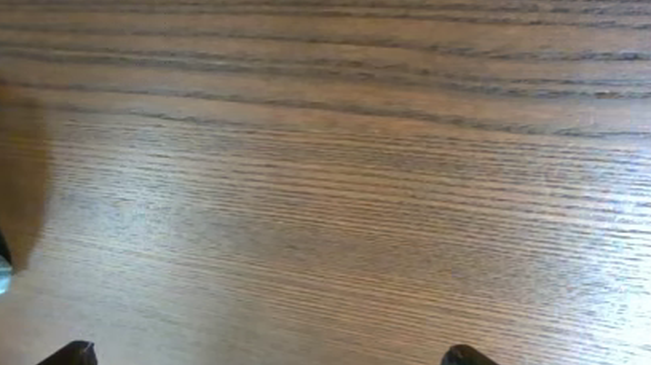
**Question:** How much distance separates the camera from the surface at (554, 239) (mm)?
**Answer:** 159

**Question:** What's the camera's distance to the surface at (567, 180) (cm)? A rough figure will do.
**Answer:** 15

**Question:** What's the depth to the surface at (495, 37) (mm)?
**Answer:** 133

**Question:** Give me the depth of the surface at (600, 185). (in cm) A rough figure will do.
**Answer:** 15

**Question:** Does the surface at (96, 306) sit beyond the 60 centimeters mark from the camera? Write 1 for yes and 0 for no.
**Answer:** 0

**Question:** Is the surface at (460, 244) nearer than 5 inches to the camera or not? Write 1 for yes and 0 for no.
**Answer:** 0

